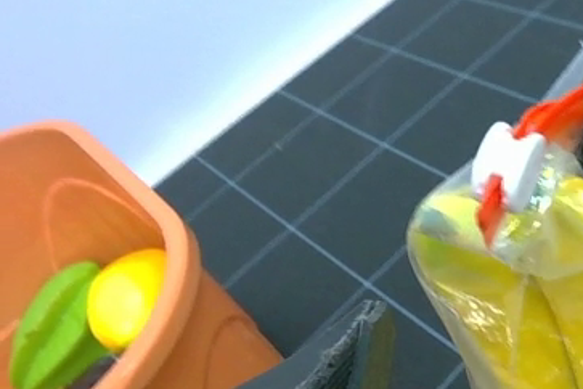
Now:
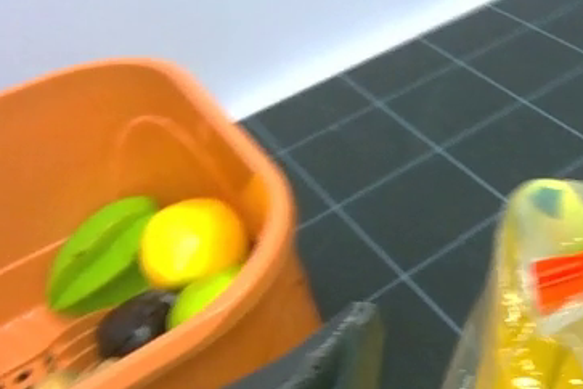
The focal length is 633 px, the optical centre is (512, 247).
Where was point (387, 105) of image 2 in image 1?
[329, 111]
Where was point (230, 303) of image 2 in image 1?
[136, 363]
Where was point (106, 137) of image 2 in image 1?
[30, 210]
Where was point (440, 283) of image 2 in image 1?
[406, 285]
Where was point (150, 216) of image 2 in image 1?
[92, 280]
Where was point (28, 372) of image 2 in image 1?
out of view
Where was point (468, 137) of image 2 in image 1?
[413, 126]
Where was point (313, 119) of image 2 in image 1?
[258, 142]
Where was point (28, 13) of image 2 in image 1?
out of view
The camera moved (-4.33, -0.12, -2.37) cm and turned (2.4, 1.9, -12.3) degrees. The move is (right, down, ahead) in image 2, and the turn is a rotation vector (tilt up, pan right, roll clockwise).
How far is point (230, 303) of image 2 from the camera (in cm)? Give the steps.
In image 1: (136, 363)
Lens distortion: small
Without the rotation = (136, 363) rotated by (-2.4, -1.9, 12.3) degrees = (85, 306)
Parallax in x = 85 - 230 = -145 px
Pixels from centre = 85 - 512 = -427 px
Depth = (focal length * move right - pixels from centre * move ahead) / parallax = (633 * (-4.33) - (-427) * (-2.37)) / (-145) = (-2740.89 - 1011.99) / (-145) = -3752.88 / (-145) = 25.9 cm
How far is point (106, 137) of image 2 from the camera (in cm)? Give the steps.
In image 1: (30, 210)
Lens distortion: too large to triangulate
Depth: about 42.7 cm
